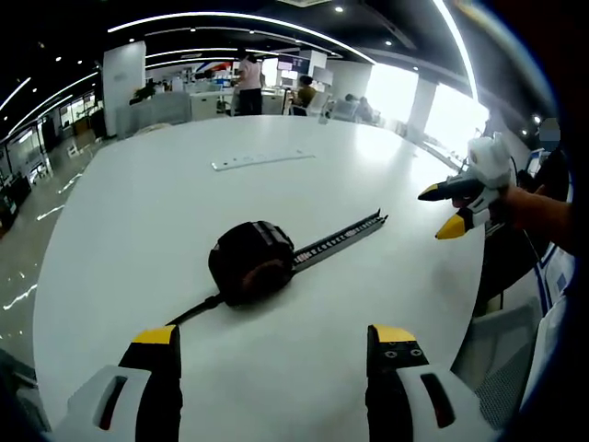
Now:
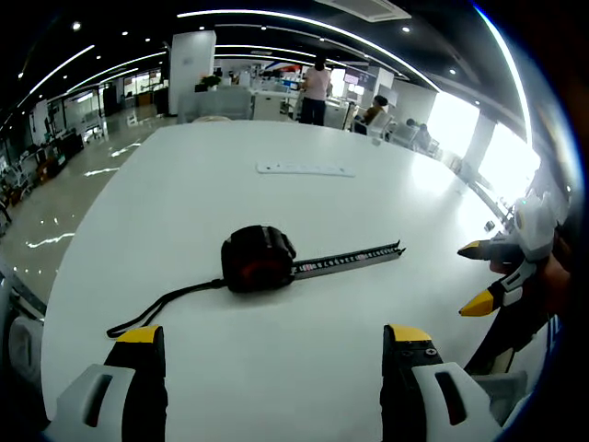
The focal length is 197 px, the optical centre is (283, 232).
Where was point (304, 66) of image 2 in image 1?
[234, 62]
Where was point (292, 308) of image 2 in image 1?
[302, 304]
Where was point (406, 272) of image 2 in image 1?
[394, 237]
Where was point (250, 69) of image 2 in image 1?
[181, 74]
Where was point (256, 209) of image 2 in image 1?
[226, 208]
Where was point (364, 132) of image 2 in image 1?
[305, 114]
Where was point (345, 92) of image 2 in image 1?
[279, 80]
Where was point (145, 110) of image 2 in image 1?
[84, 138]
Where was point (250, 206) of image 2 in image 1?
[219, 207]
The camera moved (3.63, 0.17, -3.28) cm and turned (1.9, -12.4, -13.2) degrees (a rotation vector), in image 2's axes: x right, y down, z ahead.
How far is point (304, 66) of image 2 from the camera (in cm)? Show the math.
In image 1: (234, 62)
Lens distortion: too large to triangulate
Depth by eye ~ 459.3 cm
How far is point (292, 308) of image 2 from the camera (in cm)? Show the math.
In image 1: (302, 304)
Lens distortion: small
Corrected for the turn = (302, 304) rotated by (-1.9, 12.4, 13.2) degrees = (328, 322)
Shift in x = 328 - 292 = 36 px
Pixels from centre = 328 - 283 = 45 px
Depth = (focal length * move right - pixels from centre * move ahead) / shift = (197 * 3.63 - 45 * (-3.28)) / 36 = (715.11 - (-147.6)) / 36 = 862.71 / 36 = 24.0 cm
